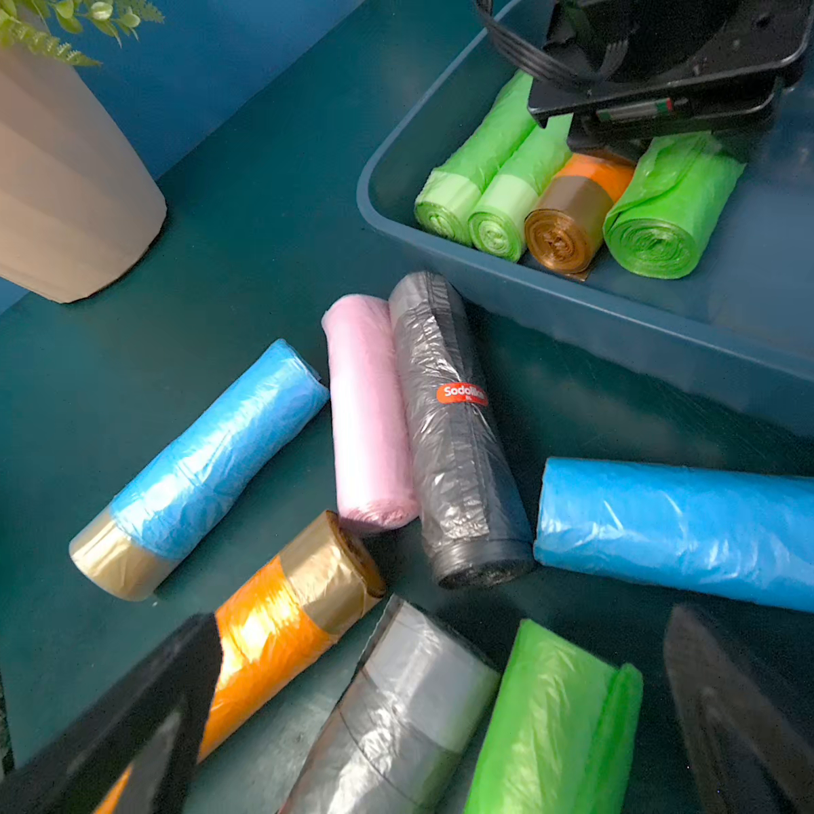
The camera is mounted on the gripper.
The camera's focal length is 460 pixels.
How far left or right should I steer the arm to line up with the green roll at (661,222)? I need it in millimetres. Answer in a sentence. With respect to the gripper tips, the lateral displacement of the green roll at (661,222) is 111 mm to the right.
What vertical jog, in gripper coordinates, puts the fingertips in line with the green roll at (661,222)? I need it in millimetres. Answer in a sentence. The up/down offset of the green roll at (661,222) from the tool axis, in the gripper frame, is 57 mm up.
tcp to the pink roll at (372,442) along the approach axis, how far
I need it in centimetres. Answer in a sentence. Ignoring sideways offset, the pink roll at (372,442) is ahead of the fingertips along the approach axis by 13.4 cm.
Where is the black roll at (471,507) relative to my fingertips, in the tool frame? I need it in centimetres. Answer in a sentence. The hand-frame displacement from the fingertips to the black roll at (471,507) is 1.5 cm to the right, 3.6 cm down and 8.6 cm forward.
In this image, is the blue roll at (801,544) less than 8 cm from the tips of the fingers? No
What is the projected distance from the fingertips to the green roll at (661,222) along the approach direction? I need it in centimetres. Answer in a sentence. Along where the gripper points, the separation between its tips and the green roll at (661,222) is 17.3 cm.
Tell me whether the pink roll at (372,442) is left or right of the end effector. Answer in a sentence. From the hand's current position, the pink roll at (372,442) is to the left.
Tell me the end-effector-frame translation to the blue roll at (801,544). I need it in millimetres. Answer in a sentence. In the end effector's frame, the offset from the fingertips to the blue roll at (801,544) is 120 mm to the right, 22 mm down and 53 mm forward.
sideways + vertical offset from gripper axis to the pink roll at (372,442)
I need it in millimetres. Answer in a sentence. To line the gripper up with the pink roll at (372,442) in its own frame, it should move 31 mm to the left and 38 mm down.
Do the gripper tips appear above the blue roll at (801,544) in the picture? No.
